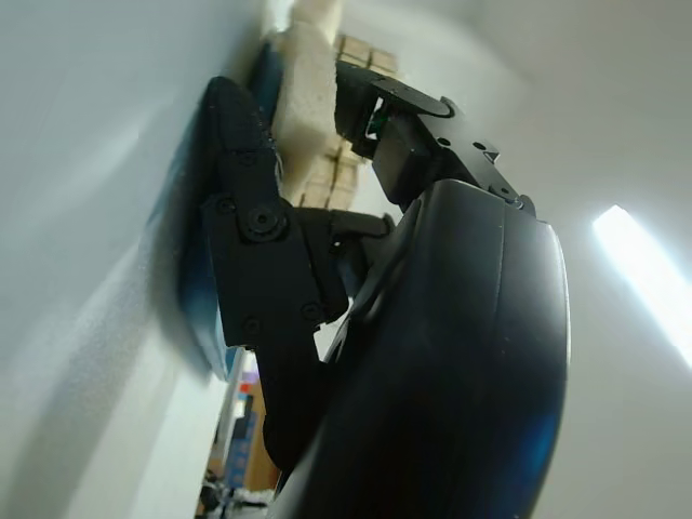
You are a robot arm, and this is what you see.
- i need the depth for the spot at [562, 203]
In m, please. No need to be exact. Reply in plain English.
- The estimated depth of the spot at [562, 203] from the camera is 2.5m.
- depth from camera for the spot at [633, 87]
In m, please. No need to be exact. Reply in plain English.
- The distance from the camera to the spot at [633, 87] is 2.1m.
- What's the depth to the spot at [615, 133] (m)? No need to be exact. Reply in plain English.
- From the lens, the spot at [615, 133] is about 2.2m away.
